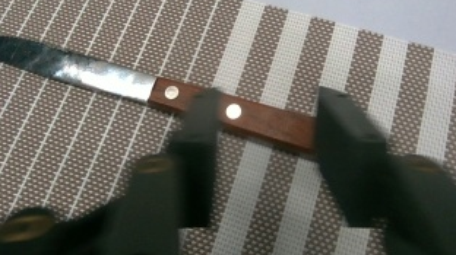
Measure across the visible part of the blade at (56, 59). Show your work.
Real span ≈ 1.5 cm
Opposite edges: (51, 79), (59, 49)
Apparent span = sqrt((59 - 51)^2 + (79 - 49)^2) = 31 px
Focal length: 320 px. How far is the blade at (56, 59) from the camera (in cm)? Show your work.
Depth = focal length * real span / apparent span = 320 * 1.5 / 31 = 15.5 cm
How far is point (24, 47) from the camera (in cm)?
15.2
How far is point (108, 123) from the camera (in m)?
0.140
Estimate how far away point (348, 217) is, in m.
0.077
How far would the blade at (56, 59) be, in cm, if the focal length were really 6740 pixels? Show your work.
Depth = focal length * real span / apparent span = 6740 * 1.5 / 31 = 326.1 cm
